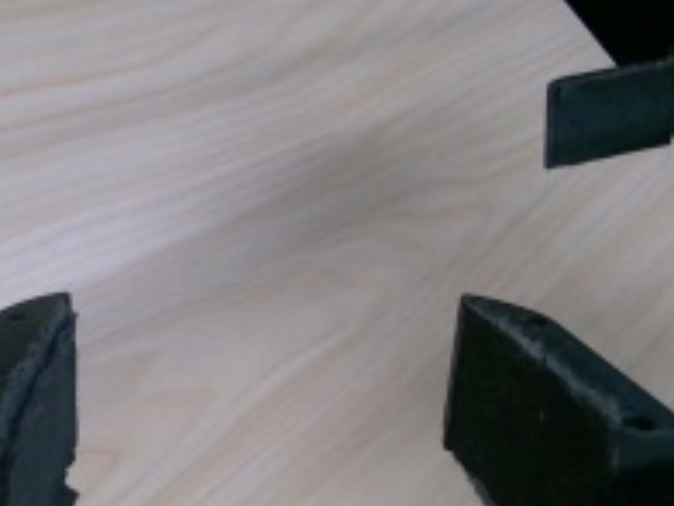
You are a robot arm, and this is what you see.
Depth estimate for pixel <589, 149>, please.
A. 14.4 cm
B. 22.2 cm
B
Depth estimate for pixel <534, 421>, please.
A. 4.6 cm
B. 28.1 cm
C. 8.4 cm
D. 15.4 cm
C
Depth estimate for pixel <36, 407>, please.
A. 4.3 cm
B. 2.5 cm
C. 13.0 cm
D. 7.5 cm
D
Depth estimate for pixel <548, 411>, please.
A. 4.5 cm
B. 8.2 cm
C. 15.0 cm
B
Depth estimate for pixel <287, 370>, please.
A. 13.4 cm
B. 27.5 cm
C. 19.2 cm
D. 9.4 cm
B
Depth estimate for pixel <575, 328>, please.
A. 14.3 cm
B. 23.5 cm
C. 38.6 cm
C
